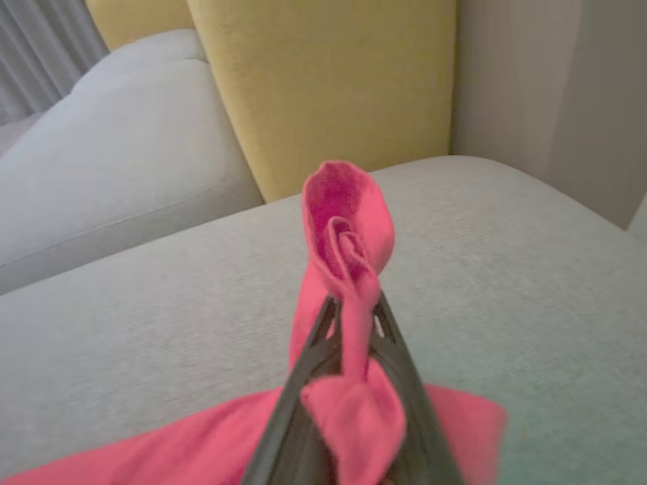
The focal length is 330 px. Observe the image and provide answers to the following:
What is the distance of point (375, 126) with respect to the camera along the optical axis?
1.488ft

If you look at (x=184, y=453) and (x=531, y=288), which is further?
(x=531, y=288)

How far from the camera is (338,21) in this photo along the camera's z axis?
1.225 feet

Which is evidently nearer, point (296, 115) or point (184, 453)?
point (184, 453)

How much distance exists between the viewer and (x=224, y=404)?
173 millimetres

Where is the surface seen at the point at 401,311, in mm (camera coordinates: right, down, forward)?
(52, 46, 214)

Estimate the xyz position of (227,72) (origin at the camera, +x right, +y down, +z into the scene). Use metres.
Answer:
(-0.110, -0.197, 0.409)

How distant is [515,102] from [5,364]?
1.823ft

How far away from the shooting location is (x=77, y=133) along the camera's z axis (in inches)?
29.12

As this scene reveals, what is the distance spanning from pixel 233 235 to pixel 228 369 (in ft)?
0.52

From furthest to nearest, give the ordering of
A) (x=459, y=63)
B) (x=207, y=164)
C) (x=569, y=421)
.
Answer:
(x=207, y=164)
(x=459, y=63)
(x=569, y=421)

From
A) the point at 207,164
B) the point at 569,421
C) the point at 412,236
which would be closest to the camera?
the point at 569,421

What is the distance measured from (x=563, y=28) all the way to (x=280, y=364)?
40.1 cm

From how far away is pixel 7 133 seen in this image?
2.67 metres

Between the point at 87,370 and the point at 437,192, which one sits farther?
the point at 437,192

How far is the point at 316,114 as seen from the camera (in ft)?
1.40

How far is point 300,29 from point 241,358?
1.118ft

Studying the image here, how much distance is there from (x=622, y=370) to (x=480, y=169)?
0.846ft

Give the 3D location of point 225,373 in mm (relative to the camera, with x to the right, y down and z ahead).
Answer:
(-60, 80, 202)

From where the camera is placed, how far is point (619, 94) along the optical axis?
1.126 feet

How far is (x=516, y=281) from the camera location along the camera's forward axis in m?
0.22

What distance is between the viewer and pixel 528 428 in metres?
0.15

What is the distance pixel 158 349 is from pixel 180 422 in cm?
7.0
